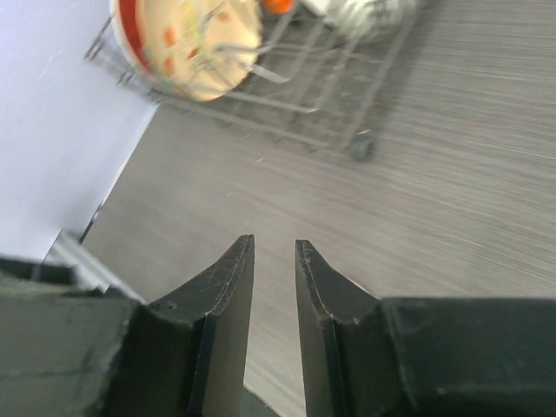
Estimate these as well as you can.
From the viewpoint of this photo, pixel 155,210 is 59.9 cm away.
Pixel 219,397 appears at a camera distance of 7.6 cm.
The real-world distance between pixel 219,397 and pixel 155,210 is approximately 56.3 cm.
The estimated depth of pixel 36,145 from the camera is 59.5 cm.
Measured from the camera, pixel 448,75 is 44.5 cm away.
